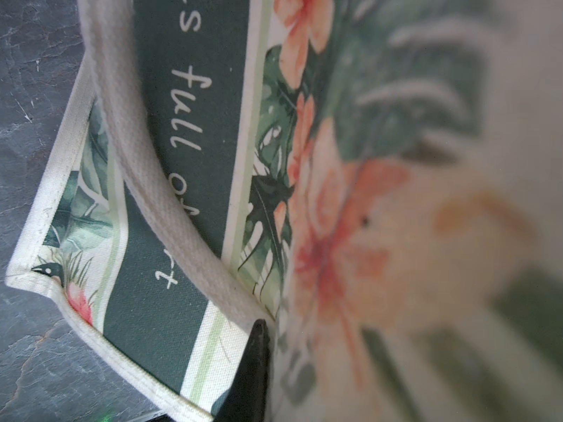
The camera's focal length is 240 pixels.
Q1. depth from camera for the surface at 178,364
No need to be exact. Spell it out.
A1. Fourteen centimetres.

Q2. The surface at 48,183 and the surface at 106,205: which one is nearer to the camera?
A2. The surface at 106,205.

Q3. How far does the surface at 22,251 lie from the point of view of this shot? No need to be exact. Spell it out.
A3. Twenty centimetres.

Q4. Please report the distance between the lens and the surface at 191,361. No need to be exact. Spell it out.
A4. Fourteen centimetres.

Q5. is the surface at 111,408 nearer to camera compared to the surface at 44,102
Yes or no?
A5. No.

Q6. What is the Euclidean distance between the surface at 106,205 and the surface at 44,102? No need to be exact. Spell it out.
A6. Thirteen centimetres.

Q7. distance from the surface at 22,251 to the surface at 178,364? No need to be exact. Spell it out.
A7. Eighteen centimetres.

